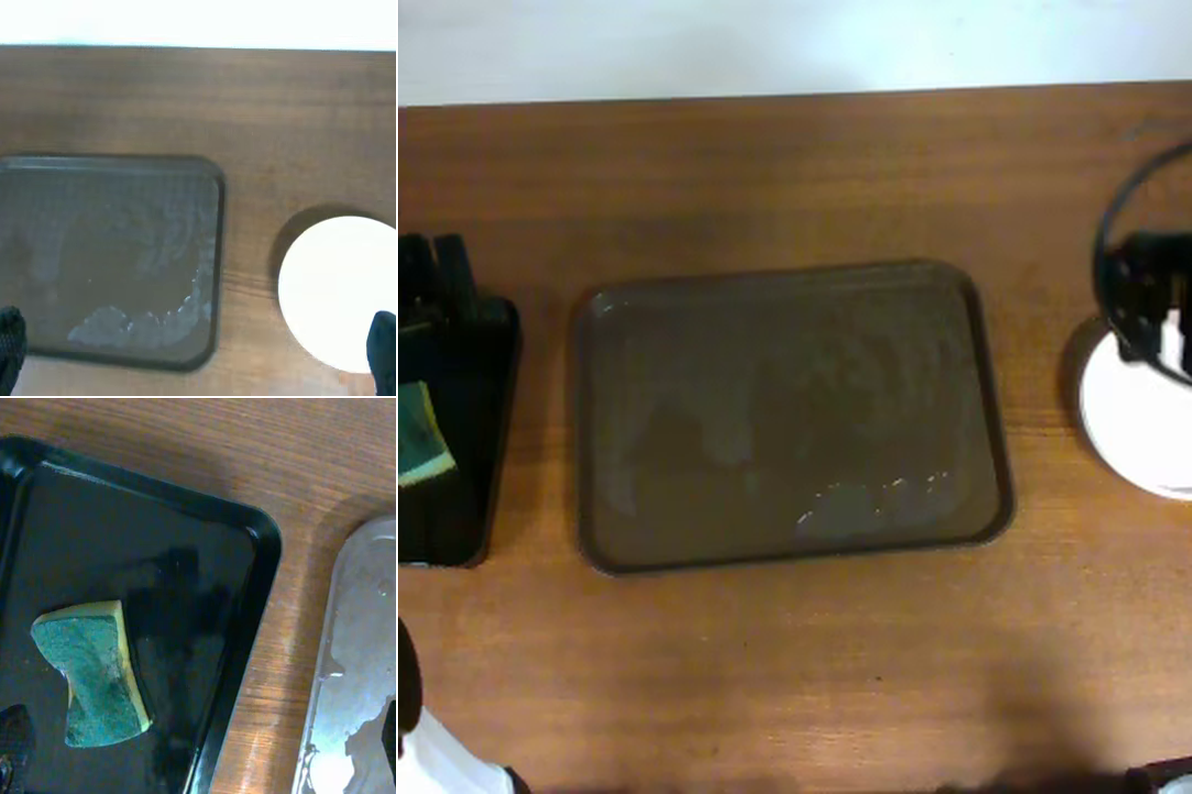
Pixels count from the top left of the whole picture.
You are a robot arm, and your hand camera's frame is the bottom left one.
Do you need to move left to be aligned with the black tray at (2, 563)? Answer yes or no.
Yes
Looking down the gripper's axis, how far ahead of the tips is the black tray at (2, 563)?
Still 16.1 centimetres.
